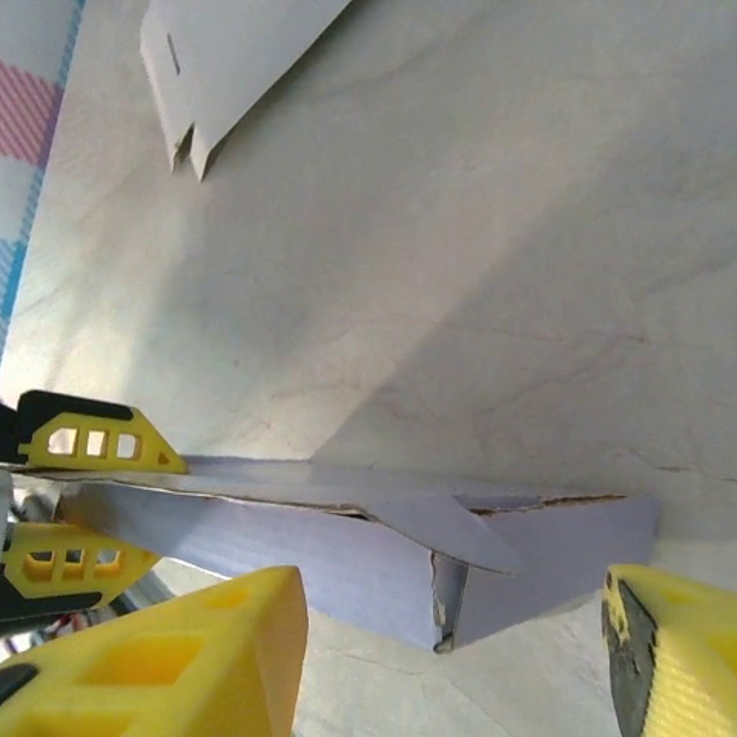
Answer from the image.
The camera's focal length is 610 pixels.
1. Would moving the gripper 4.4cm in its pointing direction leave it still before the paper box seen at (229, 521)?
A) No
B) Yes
B)
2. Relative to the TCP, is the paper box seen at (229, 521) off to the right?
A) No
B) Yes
A)
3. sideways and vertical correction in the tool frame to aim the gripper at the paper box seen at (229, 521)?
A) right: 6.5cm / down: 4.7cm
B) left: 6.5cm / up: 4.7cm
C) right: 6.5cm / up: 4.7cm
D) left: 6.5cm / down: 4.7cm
D)
